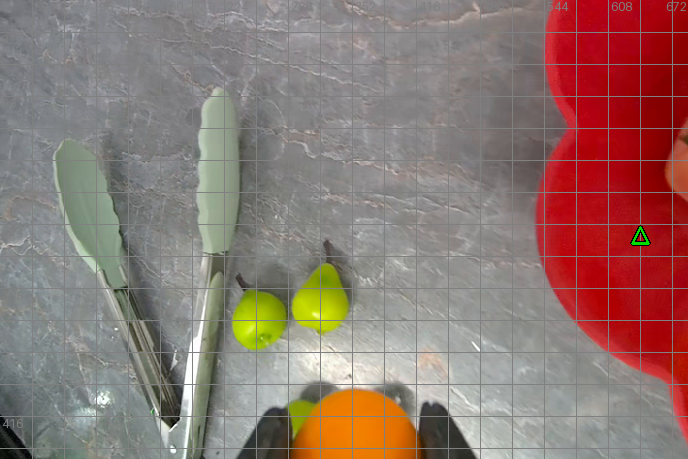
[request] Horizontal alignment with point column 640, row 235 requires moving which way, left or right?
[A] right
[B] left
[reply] A
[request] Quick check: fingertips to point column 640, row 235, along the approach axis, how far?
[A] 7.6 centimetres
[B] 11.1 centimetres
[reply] A
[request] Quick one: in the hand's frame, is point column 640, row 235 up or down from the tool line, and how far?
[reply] up by 0.9 centimetres
